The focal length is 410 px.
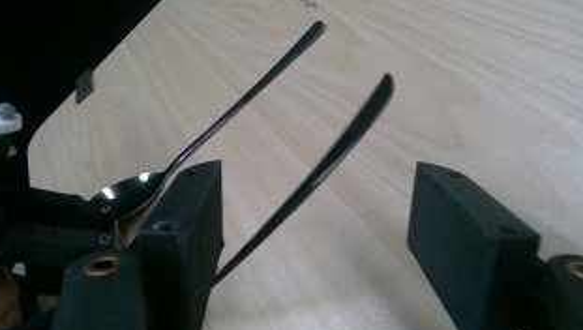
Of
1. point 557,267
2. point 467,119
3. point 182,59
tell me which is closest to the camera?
point 557,267

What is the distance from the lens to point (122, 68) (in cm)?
36.7

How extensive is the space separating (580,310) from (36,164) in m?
0.41

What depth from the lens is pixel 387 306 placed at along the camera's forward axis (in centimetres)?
14.7

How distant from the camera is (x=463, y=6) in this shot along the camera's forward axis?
0.20m

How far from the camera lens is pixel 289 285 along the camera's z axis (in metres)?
0.17

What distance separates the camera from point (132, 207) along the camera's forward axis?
241 mm

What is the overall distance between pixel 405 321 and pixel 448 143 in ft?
0.23

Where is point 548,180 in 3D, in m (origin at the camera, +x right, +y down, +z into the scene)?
(0.087, 0.005, 0.140)

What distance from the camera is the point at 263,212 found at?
7.77 inches

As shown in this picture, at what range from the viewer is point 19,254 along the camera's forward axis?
7.27 inches

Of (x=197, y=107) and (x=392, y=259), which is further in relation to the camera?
(x=197, y=107)

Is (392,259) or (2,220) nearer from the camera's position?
(392,259)

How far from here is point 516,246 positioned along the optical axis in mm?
71

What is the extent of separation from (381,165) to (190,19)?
0.24m

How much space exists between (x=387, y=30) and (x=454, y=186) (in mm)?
147

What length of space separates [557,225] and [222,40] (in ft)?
0.79

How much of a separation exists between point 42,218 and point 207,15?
0.673ft

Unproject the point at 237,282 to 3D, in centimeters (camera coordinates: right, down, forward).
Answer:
(-2.5, 5.3, 18.5)

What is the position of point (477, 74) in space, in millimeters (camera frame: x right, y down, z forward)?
(79, -39, 175)

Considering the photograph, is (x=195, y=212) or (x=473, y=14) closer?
(x=195, y=212)

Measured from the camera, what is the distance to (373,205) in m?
0.17

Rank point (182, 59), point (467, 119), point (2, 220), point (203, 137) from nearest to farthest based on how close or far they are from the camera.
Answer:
point (467, 119) < point (2, 220) < point (203, 137) < point (182, 59)
